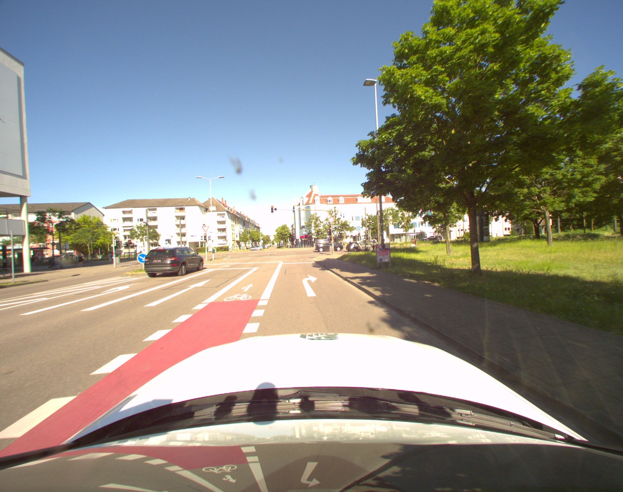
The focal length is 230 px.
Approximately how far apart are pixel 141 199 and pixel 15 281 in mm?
74390

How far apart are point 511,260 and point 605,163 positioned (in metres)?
19.6

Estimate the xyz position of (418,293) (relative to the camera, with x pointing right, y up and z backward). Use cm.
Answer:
(267, -125, -604)

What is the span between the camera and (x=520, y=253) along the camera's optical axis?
14791 millimetres

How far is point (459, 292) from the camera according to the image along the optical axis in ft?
19.1

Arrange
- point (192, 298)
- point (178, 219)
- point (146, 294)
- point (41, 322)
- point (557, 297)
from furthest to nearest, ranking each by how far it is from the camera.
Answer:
1. point (178, 219)
2. point (146, 294)
3. point (192, 298)
4. point (41, 322)
5. point (557, 297)

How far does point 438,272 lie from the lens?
874cm

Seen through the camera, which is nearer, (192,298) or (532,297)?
(532,297)

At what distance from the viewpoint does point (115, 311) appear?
19.3 feet

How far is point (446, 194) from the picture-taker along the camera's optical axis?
7083mm

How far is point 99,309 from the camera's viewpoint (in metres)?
6.19

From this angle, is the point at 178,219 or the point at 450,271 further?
the point at 178,219

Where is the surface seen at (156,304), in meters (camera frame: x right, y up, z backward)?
(-4.51, -1.66, -6.59)

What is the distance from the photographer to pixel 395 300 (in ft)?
18.4

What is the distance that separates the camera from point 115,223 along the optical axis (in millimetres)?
70593

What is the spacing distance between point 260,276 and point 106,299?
5738 millimetres

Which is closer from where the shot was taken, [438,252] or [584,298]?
[584,298]

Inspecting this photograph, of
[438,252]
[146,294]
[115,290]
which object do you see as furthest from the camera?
[438,252]

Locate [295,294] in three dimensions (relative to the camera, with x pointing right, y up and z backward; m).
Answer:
(-0.64, -1.52, -7.18)

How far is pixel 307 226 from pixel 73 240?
203 ft

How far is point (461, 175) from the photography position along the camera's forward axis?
6.78 meters

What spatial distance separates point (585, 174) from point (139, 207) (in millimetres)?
91819

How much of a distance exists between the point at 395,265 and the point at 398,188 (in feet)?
15.5
